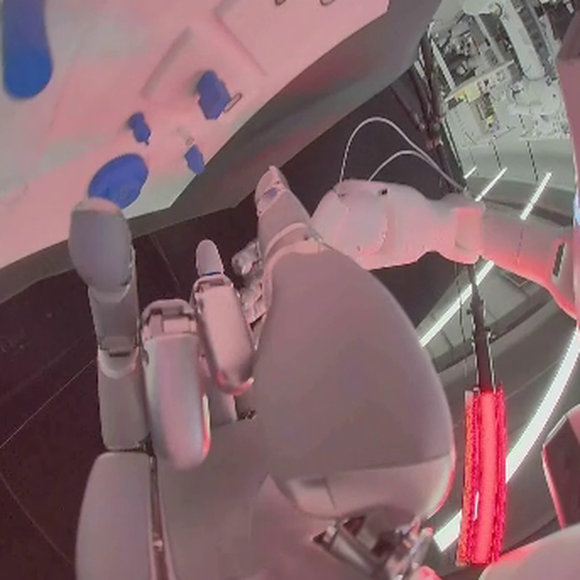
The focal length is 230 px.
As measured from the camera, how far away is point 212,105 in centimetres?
13.9

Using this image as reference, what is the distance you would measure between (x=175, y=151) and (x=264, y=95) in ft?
0.38

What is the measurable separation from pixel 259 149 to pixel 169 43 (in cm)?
32.6

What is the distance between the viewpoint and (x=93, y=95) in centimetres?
8.3

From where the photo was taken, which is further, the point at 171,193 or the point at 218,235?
the point at 218,235

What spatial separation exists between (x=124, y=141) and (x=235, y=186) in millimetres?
412

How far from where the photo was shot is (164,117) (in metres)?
0.15

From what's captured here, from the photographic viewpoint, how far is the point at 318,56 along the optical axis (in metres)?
0.21

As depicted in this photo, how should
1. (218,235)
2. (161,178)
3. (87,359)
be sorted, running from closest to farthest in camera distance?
(161,178), (87,359), (218,235)

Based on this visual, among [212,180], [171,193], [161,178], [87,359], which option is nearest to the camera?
[161,178]

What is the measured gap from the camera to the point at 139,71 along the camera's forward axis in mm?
96

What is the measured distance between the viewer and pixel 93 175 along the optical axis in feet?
0.45

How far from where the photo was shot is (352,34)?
0.20 metres

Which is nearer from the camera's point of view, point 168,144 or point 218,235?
point 168,144

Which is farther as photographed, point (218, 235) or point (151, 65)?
point (218, 235)

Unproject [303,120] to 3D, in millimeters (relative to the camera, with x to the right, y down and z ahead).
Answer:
(30, -269, 406)

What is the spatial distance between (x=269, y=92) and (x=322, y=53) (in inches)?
2.84

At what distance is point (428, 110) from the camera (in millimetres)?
538

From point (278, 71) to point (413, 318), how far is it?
1.38 meters

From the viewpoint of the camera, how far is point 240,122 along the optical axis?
10.07 inches

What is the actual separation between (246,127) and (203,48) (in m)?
0.17

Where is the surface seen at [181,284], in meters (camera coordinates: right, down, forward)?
(-0.498, -0.017, 0.977)

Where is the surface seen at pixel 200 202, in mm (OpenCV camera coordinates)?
(-191, -151, 451)
